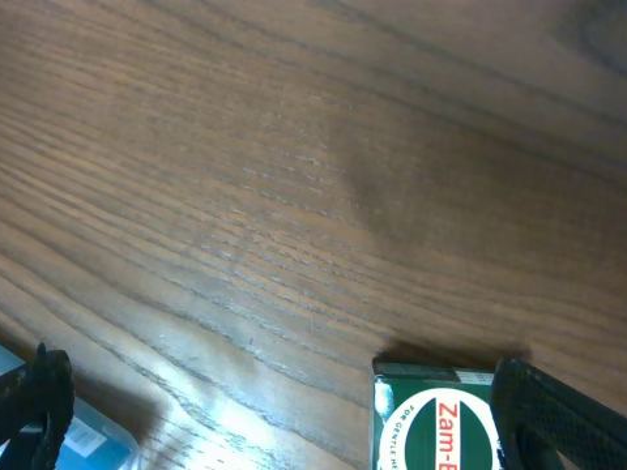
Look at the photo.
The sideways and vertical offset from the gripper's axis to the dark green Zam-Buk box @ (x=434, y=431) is 7cm to the right and 8cm down.
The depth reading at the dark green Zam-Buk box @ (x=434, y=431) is 18cm.
